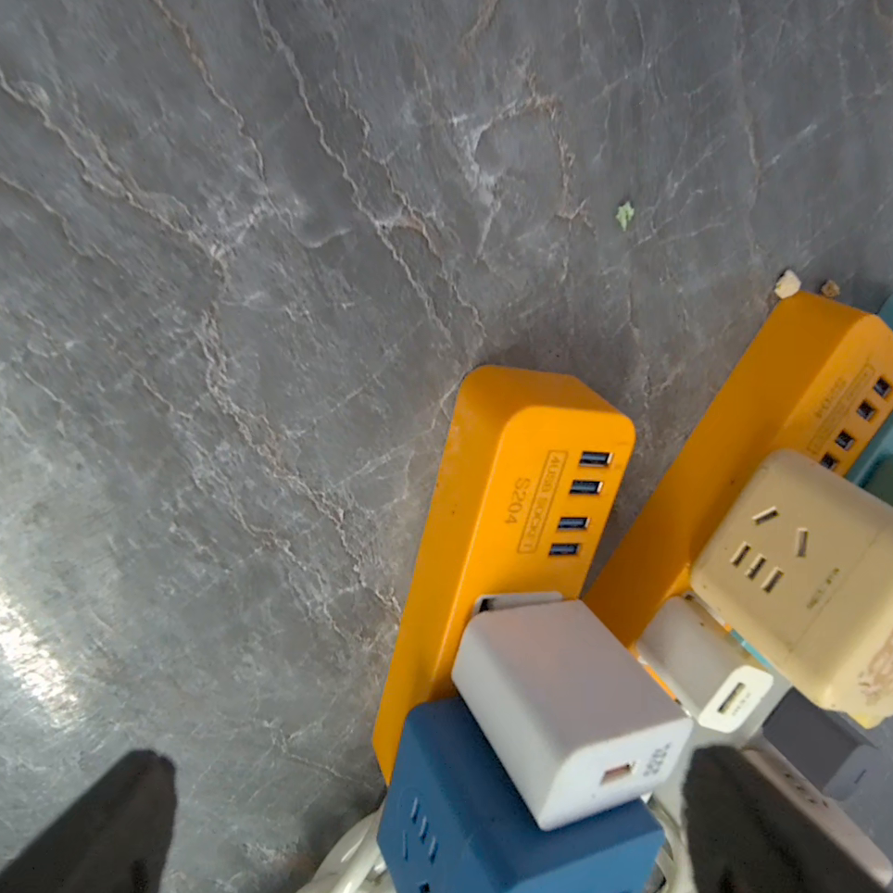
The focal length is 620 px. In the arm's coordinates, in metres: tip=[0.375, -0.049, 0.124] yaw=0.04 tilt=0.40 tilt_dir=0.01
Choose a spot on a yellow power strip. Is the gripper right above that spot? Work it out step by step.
Yellow power strip: at (536, 450)
Going straight down, the gripper lands at: (270, 443)
Gap right in the image: about 0.071 m
Gap up in the image: about 0.000 m
Image right, in the arm's axes = (cos(yaw), sin(yaw)) = (cos(0.04), sin(0.04)) = (0.999, 0.040)
Image up, in the arm's axes = (-sin(yaw), cos(yaw)) = (-0.040, 0.999)
Move = gap right * image right + gap up * image up = 0.071 * (0.999, 0.040) + 0.000 * (-0.040, 0.999) = (0.071, 0.003) m
Target = tip + move = (0.375, -0.049) + (0.071, 0.003) = (0.446, -0.046) m
Distance to move = sqrt(0.071^2 + 0.003^2) = 0.071 m
Lined up (within 0.02 m)? 0.071 >= 0.02, so no
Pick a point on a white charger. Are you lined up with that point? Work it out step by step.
White charger: at (586, 728)
Going straight down, the gripper lands at: (270, 443)
Gap right in the image: about 0.060 m
Gap up in the image: about -0.050 m
Image right, in the arm's axes = (cos(yaw), sin(yaw)) = (cos(0.04), sin(0.04)) = (0.999, 0.040)
Image up, in the arm's axes = (-sin(yaw), cos(yaw)) = (-0.040, 0.999)
Move = gap right * image right + gap up * image up = 0.060 * (0.999, 0.040) + (-0.050) * (-0.040, 0.999) = (0.062, -0.048) m
Target = tip + move = (0.375, -0.049) + (0.062, -0.048) = (0.437, -0.097) m
Distance to move = sqrt(0.062^2 + (-0.048)^2) = 0.078 m
Lined up (within 0.02 m)? 0.078 >= 0.02, so no
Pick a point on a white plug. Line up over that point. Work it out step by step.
White plug: at (691, 655)
Going straight down, the gripper lands at: (270, 443)
Gap right in the image: about 0.127 m
Gap up in the image: about -0.077 m
Image right, in the arm's axes = (cos(yaw), sin(yaw)) = (cos(0.04), sin(0.04)) = (0.999, 0.040)
Image up, in the arm's axes = (-sin(yaw), cos(yaw)) = (-0.040, 0.999)
Move = gap right * image right + gap up * image up = 0.127 * (0.999, 0.040) + (-0.077) * (-0.040, 0.999) = (0.130, -0.072) m
Target = tip + move = (0.375, -0.049) + (0.130, -0.072) = (0.505, -0.121) m
Distance to move = sqrt(0.130^2 + (-0.072)^2) = 0.149 m
Lined up before moving (within 0.02 m)? 0.149 >= 0.02, so no
